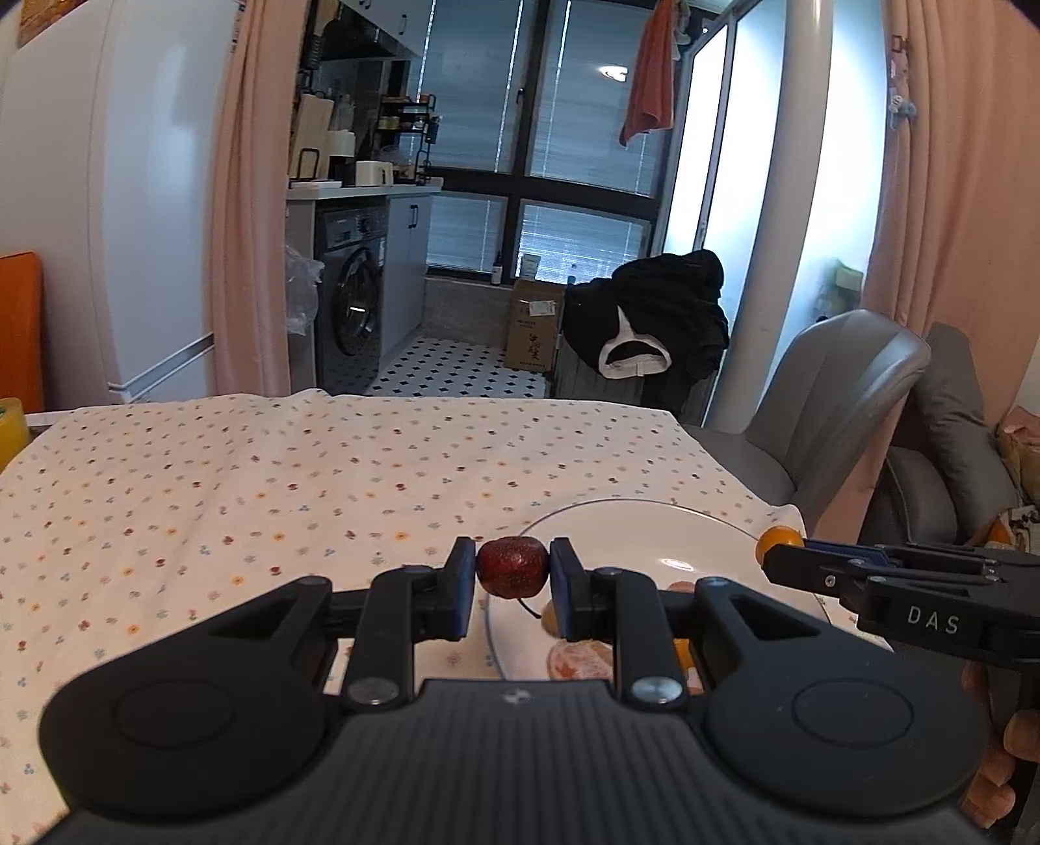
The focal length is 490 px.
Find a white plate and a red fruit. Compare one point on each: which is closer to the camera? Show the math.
White plate: at (669, 544), depth ≈ 31.0 cm
Red fruit: at (511, 564), depth ≈ 13.4 cm
Depths: 13.4 < 31.0
Answer: red fruit
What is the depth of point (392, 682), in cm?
6.2
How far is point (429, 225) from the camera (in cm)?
253.6
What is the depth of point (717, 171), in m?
1.56
